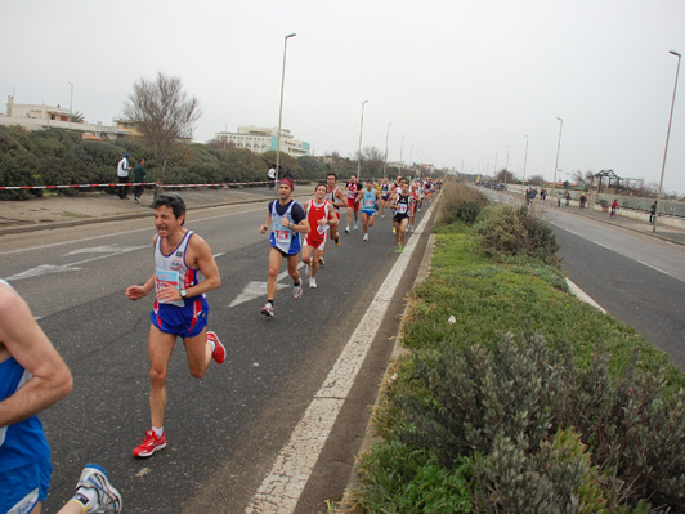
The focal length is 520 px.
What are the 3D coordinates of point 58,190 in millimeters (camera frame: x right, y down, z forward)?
(-10526, -2482, 18832)

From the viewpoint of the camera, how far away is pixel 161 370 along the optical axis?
364cm

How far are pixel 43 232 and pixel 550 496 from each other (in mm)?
13941

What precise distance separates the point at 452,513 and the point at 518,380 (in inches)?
29.2

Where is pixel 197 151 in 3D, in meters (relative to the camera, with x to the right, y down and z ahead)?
(-11.61, -8.46, 41.04)

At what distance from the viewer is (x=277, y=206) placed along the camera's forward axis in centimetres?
737

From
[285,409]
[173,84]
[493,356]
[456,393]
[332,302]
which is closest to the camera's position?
[456,393]

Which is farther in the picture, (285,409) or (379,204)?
(379,204)

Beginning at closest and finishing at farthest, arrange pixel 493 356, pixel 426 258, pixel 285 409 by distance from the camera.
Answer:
pixel 493 356, pixel 285 409, pixel 426 258

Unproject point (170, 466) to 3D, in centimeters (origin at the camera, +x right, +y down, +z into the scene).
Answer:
(-113, 138, 335)

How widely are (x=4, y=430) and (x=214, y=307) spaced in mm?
5102

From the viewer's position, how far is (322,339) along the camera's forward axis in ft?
19.9

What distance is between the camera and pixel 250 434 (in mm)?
3815

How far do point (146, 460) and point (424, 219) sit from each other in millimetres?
22014

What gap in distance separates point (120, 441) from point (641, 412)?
3298 mm

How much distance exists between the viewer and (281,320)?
22.1 feet

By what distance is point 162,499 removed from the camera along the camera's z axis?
302 centimetres

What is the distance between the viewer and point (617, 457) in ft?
8.30

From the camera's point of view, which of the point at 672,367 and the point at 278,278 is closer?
the point at 672,367

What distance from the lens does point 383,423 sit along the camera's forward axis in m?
3.74

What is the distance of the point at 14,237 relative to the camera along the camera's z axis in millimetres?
11791

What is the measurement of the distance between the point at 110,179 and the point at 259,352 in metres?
18.9
